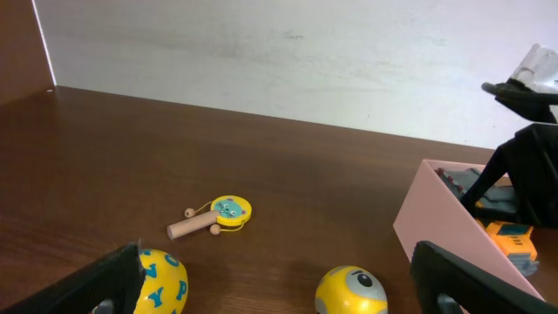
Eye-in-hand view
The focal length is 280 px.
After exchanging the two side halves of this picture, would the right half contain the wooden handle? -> Yes
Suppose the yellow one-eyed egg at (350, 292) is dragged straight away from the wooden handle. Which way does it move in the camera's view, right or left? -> Right
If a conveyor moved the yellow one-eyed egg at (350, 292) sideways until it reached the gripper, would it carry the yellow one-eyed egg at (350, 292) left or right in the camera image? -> Left
